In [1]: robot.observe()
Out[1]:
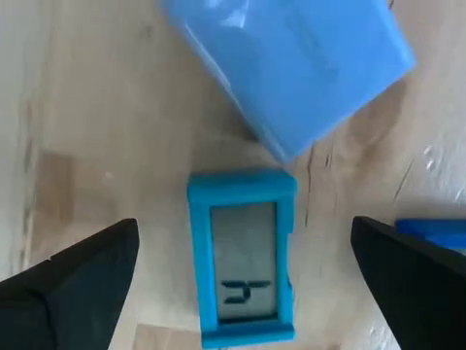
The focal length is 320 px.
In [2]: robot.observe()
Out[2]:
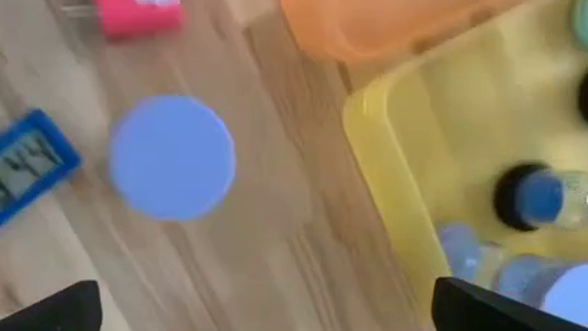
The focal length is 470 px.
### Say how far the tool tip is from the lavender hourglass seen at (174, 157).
The lavender hourglass seen at (174, 157) sits 7.2 cm from the gripper's fingertips.

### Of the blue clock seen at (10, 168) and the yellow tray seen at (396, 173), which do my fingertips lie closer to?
The hand is nearer to either the blue clock seen at (10, 168) or the yellow tray seen at (396, 173), and that one is the yellow tray.

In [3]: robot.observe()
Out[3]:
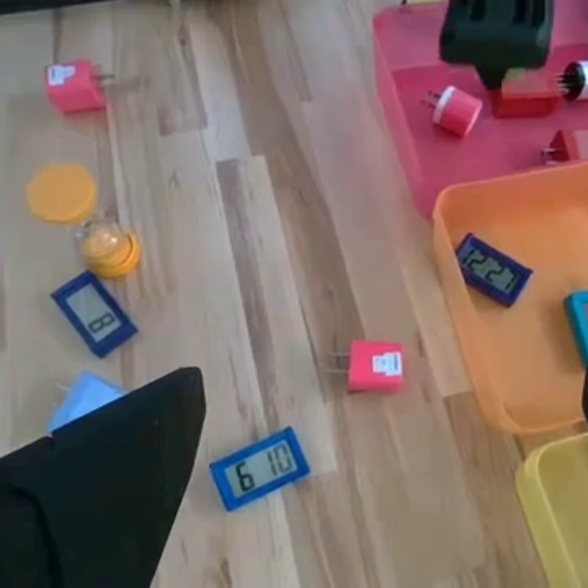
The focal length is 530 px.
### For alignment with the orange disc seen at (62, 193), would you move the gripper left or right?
With the gripper as reference, the orange disc seen at (62, 193) sits to the left.

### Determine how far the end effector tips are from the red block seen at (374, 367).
The distance from the fingertips to the red block seen at (374, 367) is 26.8 cm.

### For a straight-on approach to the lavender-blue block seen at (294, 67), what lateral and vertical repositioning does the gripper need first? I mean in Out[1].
In the plane at right angles to the fingers, the tool must move to align with the lavender-blue block seen at (294, 67) by 0.8 cm to the right and 5.3 cm up.

